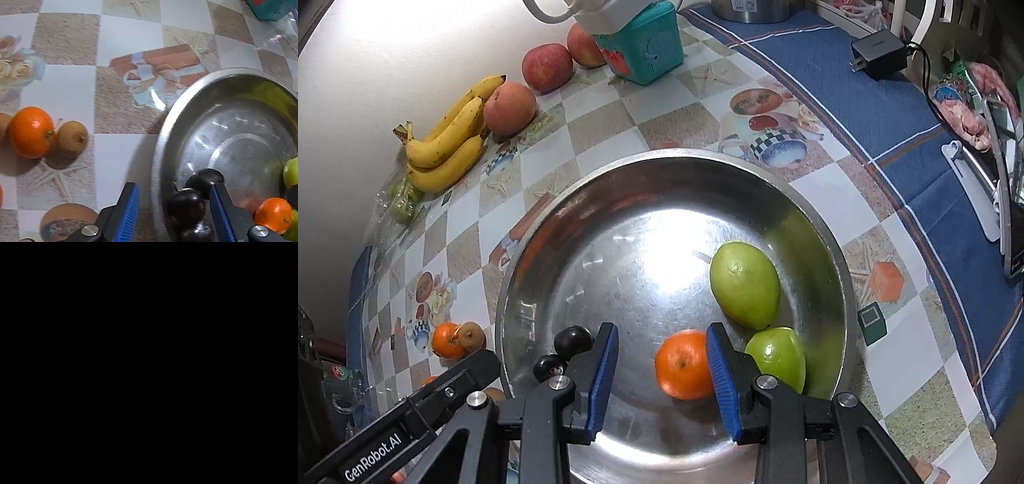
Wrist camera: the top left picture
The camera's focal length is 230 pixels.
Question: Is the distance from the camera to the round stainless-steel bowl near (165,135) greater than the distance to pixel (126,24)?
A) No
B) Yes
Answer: A

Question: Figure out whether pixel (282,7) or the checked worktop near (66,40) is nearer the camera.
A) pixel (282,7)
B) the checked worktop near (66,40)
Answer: B

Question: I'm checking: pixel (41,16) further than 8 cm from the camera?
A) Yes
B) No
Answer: A

